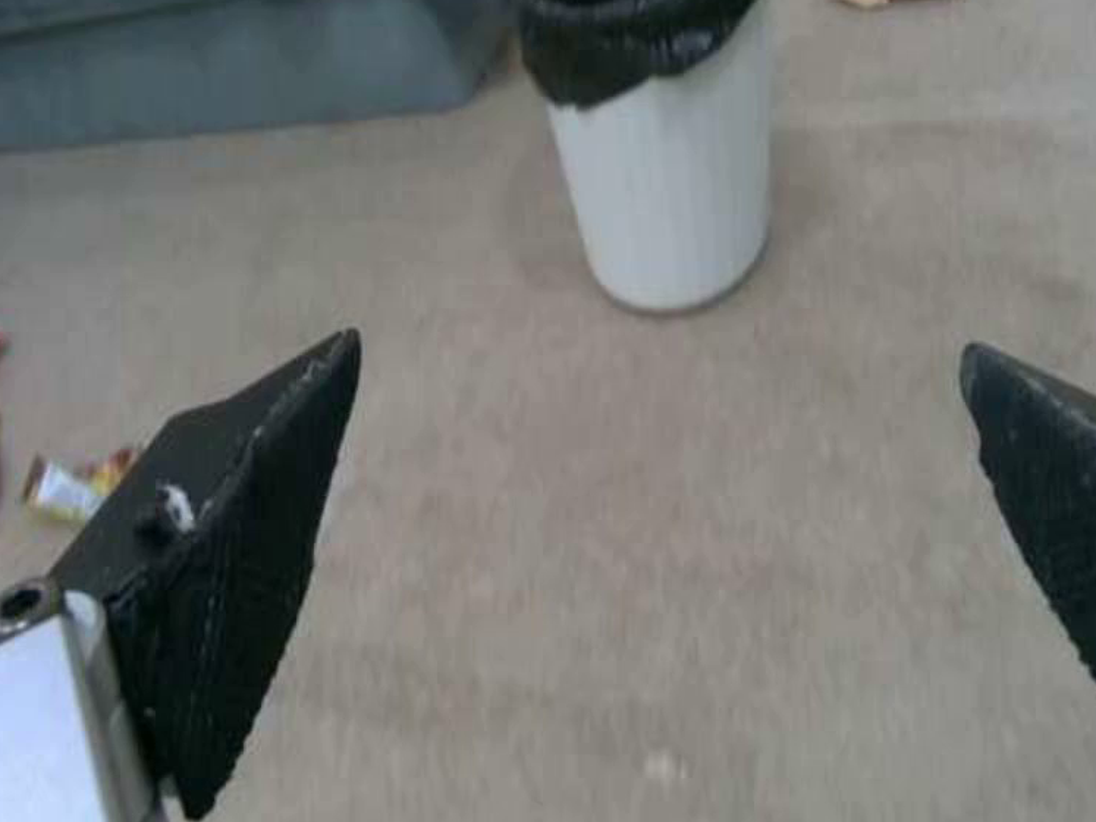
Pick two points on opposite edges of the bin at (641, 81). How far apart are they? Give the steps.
Actual size ≈ 22.0 cm
Edge pixels: (527, 74), (772, 90)
Apparent size = √((772 − 527)² + (90 − 74)²) = 246 px
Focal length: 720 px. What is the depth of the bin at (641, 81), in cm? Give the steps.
Distance = focal length × actual size / apparent size = 720 × 22.0 / 246 = 64.4 cm
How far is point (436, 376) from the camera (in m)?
0.761
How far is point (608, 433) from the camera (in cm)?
66.1
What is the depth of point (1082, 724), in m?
0.440
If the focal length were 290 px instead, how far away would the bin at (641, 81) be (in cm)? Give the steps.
Distance = focal length × actual size / apparent size = 290 × 22.0 / 246 = 25.9 cm
